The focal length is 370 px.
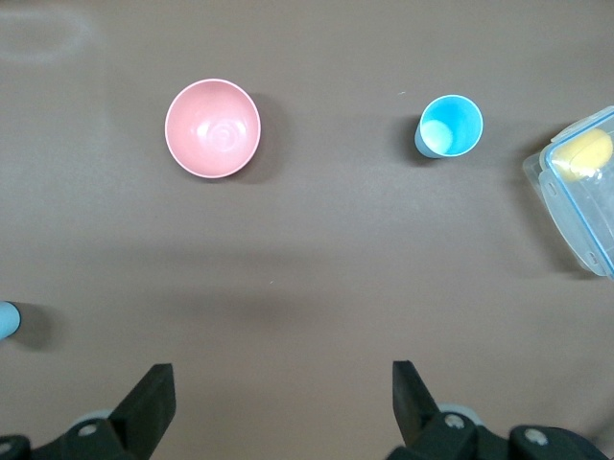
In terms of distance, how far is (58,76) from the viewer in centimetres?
57.3

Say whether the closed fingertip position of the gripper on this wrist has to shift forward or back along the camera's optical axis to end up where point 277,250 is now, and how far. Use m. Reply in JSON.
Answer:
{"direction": "forward", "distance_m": 0.397}

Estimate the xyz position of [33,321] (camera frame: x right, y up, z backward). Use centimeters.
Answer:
(-44.8, -14.6, -59.6)

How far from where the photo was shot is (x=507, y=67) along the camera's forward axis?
52.3 cm

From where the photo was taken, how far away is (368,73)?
0.538m

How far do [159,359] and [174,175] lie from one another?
0.952 ft

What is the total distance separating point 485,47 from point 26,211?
2.438 ft

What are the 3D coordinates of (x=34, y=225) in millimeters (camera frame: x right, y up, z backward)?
(-440, 9, -587)

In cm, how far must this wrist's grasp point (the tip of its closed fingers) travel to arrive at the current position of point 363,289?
40.1

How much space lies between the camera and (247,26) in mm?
548

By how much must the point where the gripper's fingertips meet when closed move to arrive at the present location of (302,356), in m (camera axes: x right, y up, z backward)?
(0.001, -0.132, -0.402)

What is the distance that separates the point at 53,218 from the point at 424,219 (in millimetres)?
577

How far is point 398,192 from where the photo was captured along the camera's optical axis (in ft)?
1.782

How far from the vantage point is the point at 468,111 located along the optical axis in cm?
46.9

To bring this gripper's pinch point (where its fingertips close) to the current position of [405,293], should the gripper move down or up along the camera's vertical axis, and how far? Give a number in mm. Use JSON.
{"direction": "down", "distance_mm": 33}

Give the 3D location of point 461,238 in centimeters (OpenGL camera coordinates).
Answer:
(22.2, -1.0, -54.0)

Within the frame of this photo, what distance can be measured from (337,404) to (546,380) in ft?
1.018

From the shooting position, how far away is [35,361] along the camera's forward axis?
0.599m

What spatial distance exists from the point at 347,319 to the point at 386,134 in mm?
280

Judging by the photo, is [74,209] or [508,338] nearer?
[508,338]

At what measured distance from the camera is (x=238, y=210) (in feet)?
1.844

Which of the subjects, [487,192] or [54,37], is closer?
[487,192]

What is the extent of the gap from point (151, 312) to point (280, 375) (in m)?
0.225

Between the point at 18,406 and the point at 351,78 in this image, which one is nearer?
the point at 351,78

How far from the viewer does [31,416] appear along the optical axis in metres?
0.605
